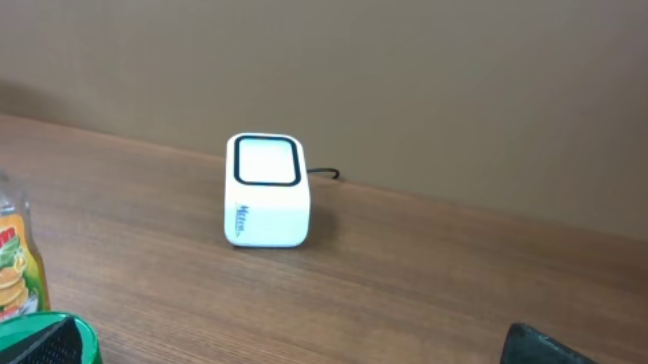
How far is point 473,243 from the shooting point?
53.3 centimetres

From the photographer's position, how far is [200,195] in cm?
55.5

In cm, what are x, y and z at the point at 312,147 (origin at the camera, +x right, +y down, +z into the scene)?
(-1.8, -5.1, 64.4)

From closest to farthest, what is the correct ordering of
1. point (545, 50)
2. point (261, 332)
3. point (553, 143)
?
point (261, 332), point (545, 50), point (553, 143)

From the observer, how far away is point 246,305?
0.381 metres

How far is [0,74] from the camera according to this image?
714mm

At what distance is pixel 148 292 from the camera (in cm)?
37.8

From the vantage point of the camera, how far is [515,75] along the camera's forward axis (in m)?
0.547

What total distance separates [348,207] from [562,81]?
11.68 inches

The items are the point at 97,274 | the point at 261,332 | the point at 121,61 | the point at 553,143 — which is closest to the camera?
the point at 261,332

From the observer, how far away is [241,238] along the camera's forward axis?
45.5 centimetres

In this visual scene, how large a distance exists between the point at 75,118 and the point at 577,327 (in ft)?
2.509

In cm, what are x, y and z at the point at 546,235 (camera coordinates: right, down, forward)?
(28.1, 6.9, 57.4)

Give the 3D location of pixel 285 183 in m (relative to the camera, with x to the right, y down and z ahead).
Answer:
(-0.042, 0.002, 0.468)

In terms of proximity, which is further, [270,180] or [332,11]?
[332,11]

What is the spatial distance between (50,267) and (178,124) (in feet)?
1.112

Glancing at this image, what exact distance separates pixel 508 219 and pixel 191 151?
47.8 cm

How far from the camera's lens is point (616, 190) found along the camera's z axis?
22.74 inches

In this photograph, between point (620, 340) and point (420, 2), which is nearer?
point (620, 340)

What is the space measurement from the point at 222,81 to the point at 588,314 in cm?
52.7

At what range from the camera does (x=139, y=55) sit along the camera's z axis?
2.113ft

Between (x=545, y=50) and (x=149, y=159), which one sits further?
(x=149, y=159)

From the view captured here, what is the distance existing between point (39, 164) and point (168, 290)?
1.128ft
